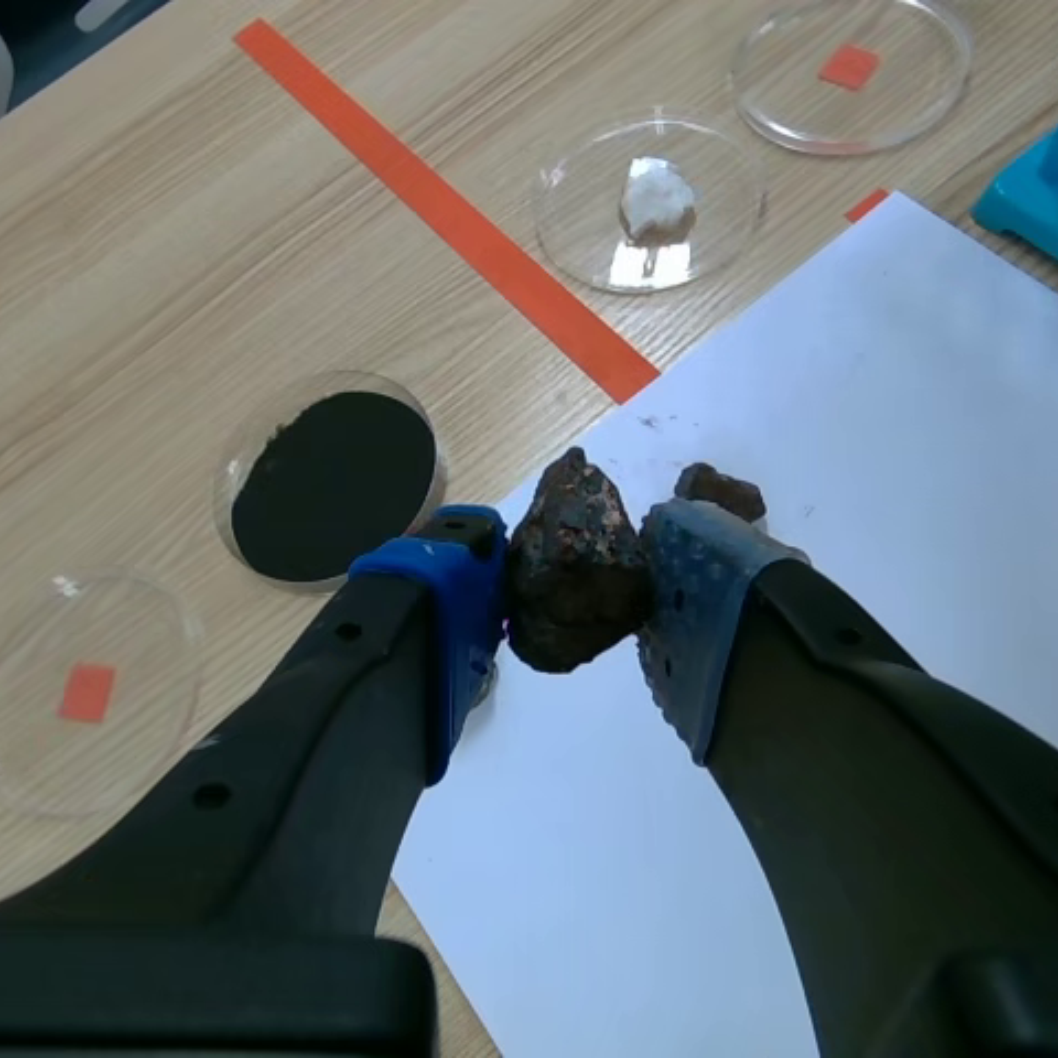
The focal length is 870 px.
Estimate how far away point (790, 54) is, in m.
0.367
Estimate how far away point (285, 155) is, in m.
0.410
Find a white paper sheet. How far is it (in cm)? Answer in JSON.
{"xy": [968, 450], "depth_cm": 28.0}
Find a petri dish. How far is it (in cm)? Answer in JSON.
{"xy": [832, 76], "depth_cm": 35.7}
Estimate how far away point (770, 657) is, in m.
0.099
